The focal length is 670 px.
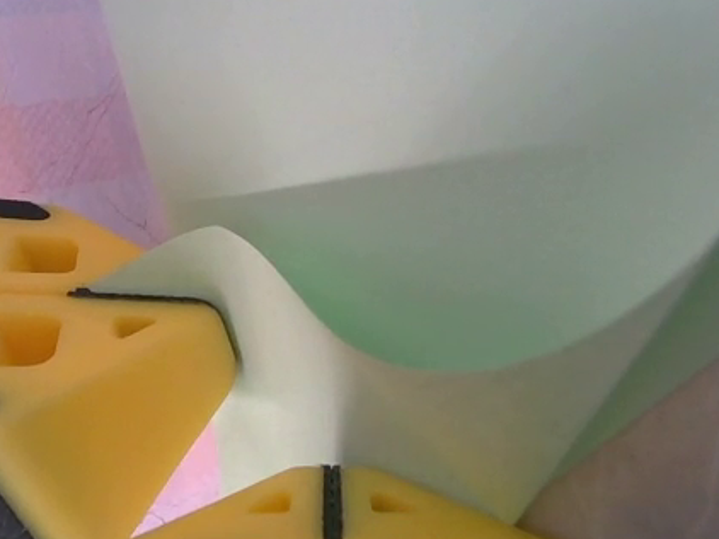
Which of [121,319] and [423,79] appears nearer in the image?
[423,79]

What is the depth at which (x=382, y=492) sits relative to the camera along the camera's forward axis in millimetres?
81

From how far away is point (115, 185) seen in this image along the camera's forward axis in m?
0.13

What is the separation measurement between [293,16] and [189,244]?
36mm

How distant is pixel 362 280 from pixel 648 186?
3.7cm

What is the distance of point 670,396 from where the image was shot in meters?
0.06

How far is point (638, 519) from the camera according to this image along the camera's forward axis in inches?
2.51

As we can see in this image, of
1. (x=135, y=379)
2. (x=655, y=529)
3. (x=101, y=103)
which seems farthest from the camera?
(x=101, y=103)

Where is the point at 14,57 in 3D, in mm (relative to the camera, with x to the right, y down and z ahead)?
(-81, -50, 151)

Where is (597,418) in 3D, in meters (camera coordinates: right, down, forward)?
(0.022, 0.014, 0.063)

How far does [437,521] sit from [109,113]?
9.2cm

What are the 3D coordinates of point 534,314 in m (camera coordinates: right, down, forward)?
(0.017, 0.004, 0.065)

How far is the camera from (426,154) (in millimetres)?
69

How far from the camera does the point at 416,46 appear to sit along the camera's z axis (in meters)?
0.07

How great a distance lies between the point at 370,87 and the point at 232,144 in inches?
1.17

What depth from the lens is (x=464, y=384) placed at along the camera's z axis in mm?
73

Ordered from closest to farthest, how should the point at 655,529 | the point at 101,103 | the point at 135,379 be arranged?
1. the point at 655,529
2. the point at 135,379
3. the point at 101,103

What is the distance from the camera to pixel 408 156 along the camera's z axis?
71 millimetres

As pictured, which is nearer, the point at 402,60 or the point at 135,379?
the point at 402,60

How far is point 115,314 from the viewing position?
93 mm

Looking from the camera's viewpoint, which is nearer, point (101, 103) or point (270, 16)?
point (270, 16)

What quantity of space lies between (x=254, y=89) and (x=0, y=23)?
10.2cm
